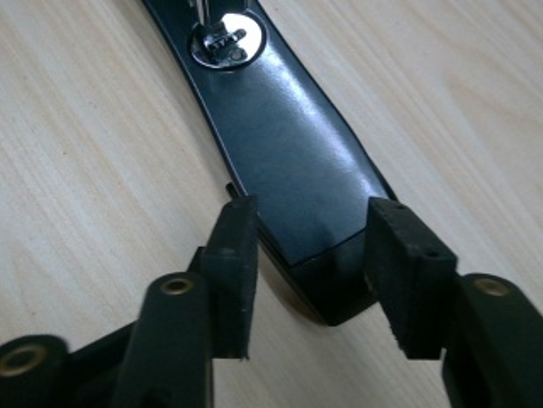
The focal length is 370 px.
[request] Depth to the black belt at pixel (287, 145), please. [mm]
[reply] Around 129 mm.
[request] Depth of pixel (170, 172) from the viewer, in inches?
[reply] Depth: 5.4 in.
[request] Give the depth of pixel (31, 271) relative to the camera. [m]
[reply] It's roughly 0.128 m from the lens.
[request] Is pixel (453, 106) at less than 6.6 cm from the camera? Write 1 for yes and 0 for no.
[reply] 0
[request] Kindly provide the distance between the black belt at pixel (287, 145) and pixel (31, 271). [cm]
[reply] Just about 9.8 cm.
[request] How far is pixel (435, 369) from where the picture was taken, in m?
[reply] It's roughly 0.129 m from the lens.
